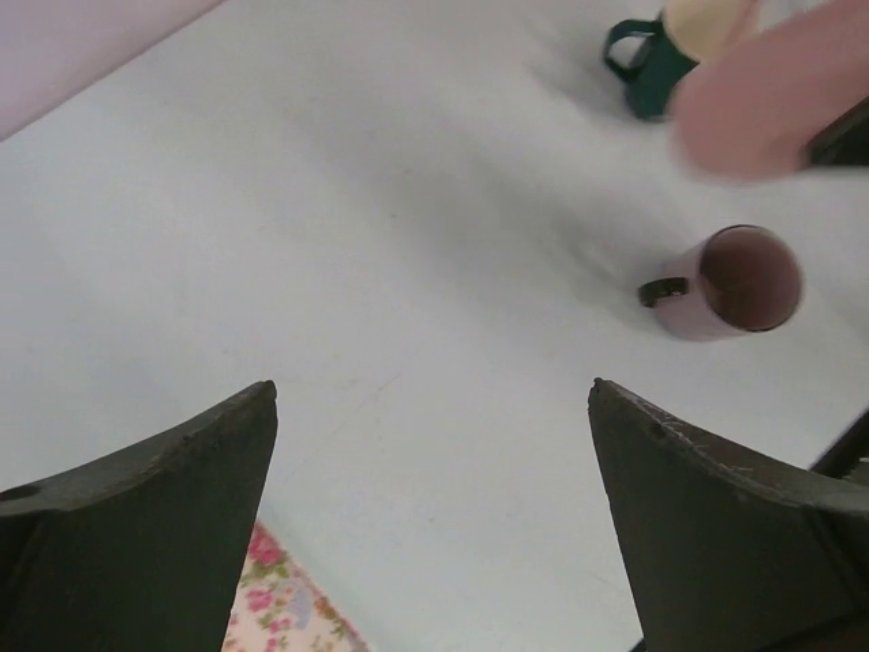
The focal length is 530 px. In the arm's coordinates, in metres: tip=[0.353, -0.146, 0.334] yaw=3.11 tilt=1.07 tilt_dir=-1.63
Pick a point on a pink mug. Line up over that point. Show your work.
Pink mug: at (735, 285)
Where the gripper would land: (417, 420)
Error right in the image ≈ 0.295 m
Error up in the image ≈ 0.121 m
Image right, in the arm's axes = (cos(yaw), sin(yaw)) = (cos(3.11), sin(3.11)) = (-1.000, 0.032)
Image up, in the arm's axes = (-sin(yaw), cos(yaw)) = (-0.032, -1.000)
Move = error right * image right + error up * image up = 0.295 * (-1.000, 0.032) + 0.121 * (-0.032, -1.000) = (-0.299, -0.112) m
Target = tip + move = (0.353, -0.146) + (-0.299, -0.112) = (0.054, -0.258) m
Length of the move = sqrt((-0.299)^2 + (-0.112)^2) = 0.319 m
Lined up already (within 0.02 m)? 0.319 >= 0.02, so no
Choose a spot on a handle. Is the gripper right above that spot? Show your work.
Handle: at (661, 288)
Where the gripper would land: (417, 420)
Error right in the image ≈ 0.195 m
Error up in the image ≈ 0.102 m
Image right, in the arm's axes = (cos(yaw), sin(yaw)) = (cos(3.11), sin(3.11)) = (-1.000, 0.032)
Image up, in the arm's axes = (-sin(yaw), cos(yaw)) = (-0.032, -1.000)
Move = error right * image right + error up * image up = 0.195 * (-1.000, 0.032) + 0.102 * (-0.032, -1.000) = (-0.198, -0.096) m
Target = tip + move = (0.353, -0.146) + (-0.198, -0.096) = (0.155, -0.242) m
Length of the move = sqrt((-0.198)^2 + (-0.096)^2) = 0.220 m
Lined up (within 0.02 m)? 0.220 >= 0.02, so no
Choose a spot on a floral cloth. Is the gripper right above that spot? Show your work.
Floral cloth: at (281, 611)
Where the gripper would land: (417, 420)
Error right in the image ≈ -0.110 m
Error up in the image ≈ -0.155 m
Image right, in the arm's axes = (cos(yaw), sin(yaw)) = (cos(3.11), sin(3.11)) = (-1.000, 0.032)
Image up, in the arm's axes = (-sin(yaw), cos(yaw)) = (-0.032, -1.000)
Move = error right * image right + error up * image up = -0.110 * (-1.000, 0.032) + (-0.155) * (-0.032, -1.000) = (0.115, 0.151) m
Target = tip + move = (0.353, -0.146) + (0.115, 0.151) = (0.468, 0.005) m
Length of the move = sqrt(0.115^2 + 0.151^2) = 0.190 m
Lined up (within 0.02 m)? 0.190 >= 0.02, so no
